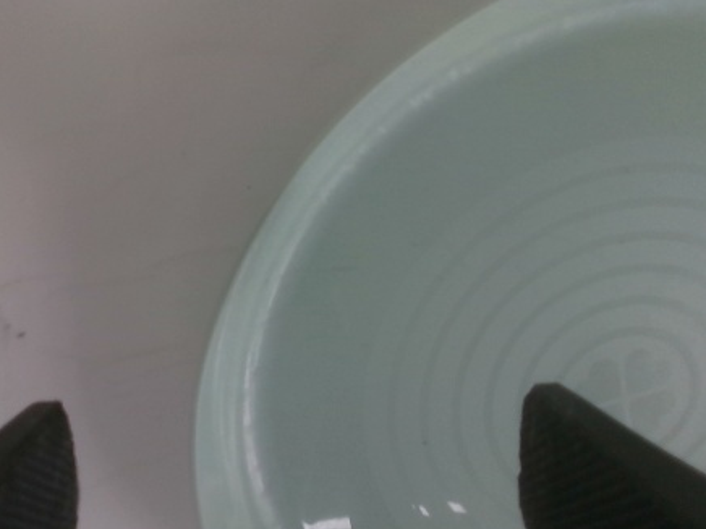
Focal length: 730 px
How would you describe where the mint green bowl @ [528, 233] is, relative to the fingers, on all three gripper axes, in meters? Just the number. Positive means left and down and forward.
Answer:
(-0.042, -0.026, 0.029)
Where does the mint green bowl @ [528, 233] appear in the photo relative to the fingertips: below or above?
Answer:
above
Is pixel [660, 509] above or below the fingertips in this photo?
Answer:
below
